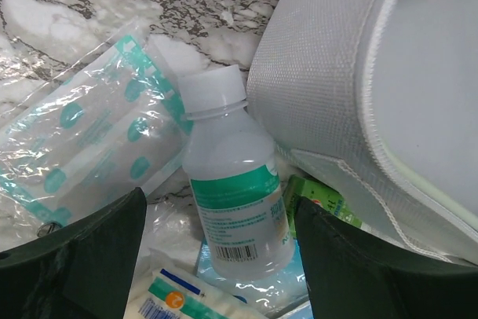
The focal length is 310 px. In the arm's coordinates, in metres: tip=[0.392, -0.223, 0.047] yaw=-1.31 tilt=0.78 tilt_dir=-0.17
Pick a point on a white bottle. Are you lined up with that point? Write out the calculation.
White bottle: at (231, 186)
Spot straight below the gripper: (215, 204)
Gap right in the picture: about 0.001 m
Gap up in the picture: about 0.012 m
Picture right, in the arm's axes = (cos(yaw), sin(yaw)) = (cos(-1.31), sin(-1.31)) = (0.258, -0.966)
Picture up, in the arm's axes = (-sin(yaw), cos(yaw)) = (0.966, 0.258)
Move = gap right * picture right + gap up * picture up = 0.001 * (0.258, -0.966) + 0.012 * (0.966, 0.258) = (0.012, 0.002) m
Goal = tip + move = (0.392, -0.223) + (0.012, 0.002) = (0.404, -0.221) m
Distance to move = sqrt(0.012^2 + 0.002^2) = 0.012 m
Lined up (within 0.02 m)? 0.012 < 0.02, so yes
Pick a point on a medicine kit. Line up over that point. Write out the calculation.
Medicine kit: at (329, 76)
Spot straight below the gripper: (215, 204)
Gap right in the picture: about 0.021 m
Gap up in the picture: about 0.055 m
Picture right, in the arm's axes = (cos(yaw), sin(yaw)) = (cos(-1.31), sin(-1.31)) = (0.258, -0.966)
Picture up, in the arm's axes = (-sin(yaw), cos(yaw)) = (0.966, 0.258)
Move = gap right * picture right + gap up * picture up = 0.021 * (0.258, -0.966) + 0.055 * (0.966, 0.258) = (0.059, -0.006) m
Goal = tip + move = (0.392, -0.223) + (0.059, -0.006) = (0.451, -0.229) m
Distance to move = sqrt(0.059^2 + (-0.006)^2) = 0.059 m
Lined up before moving (within 0.02 m)? 0.059 >= 0.02, so no
